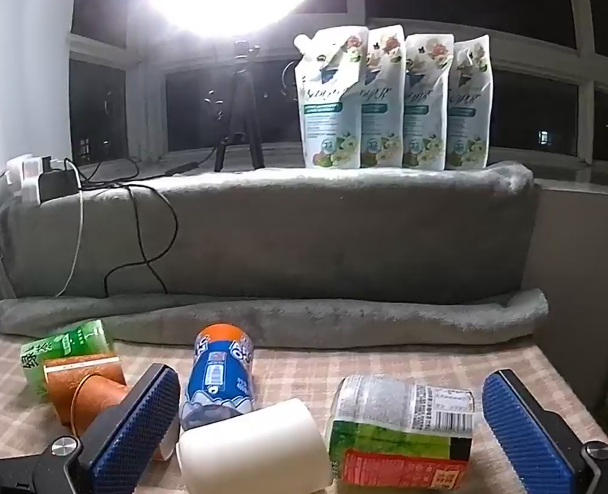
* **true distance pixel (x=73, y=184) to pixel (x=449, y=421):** 21.4 inches.
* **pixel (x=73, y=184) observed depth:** 18.1 inches.
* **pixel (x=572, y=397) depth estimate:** 10.7 inches.
